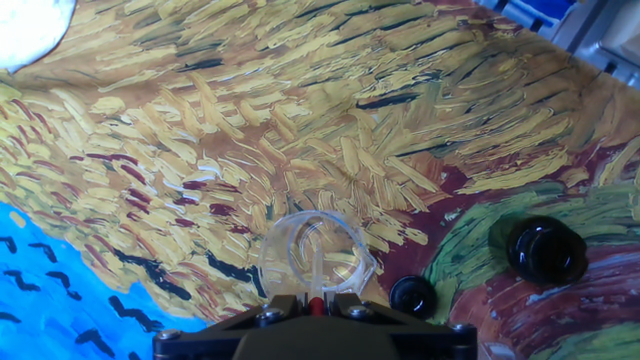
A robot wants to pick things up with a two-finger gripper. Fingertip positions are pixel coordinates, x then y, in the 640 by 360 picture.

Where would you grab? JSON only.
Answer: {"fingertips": [[523, 294], [554, 203]]}

